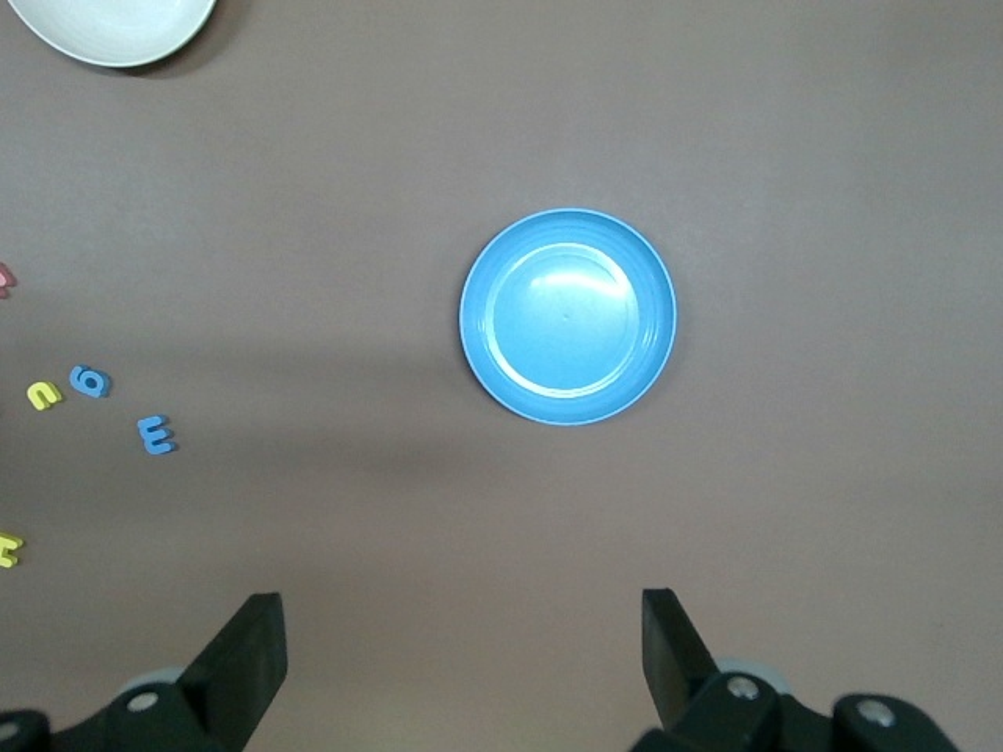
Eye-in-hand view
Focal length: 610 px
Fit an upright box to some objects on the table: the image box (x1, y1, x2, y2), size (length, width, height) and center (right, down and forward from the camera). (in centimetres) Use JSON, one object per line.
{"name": "blue plate", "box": [459, 208, 677, 426], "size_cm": [19.3, 19.1, 1.9], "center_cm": [6.2, -5.4, 56.6]}

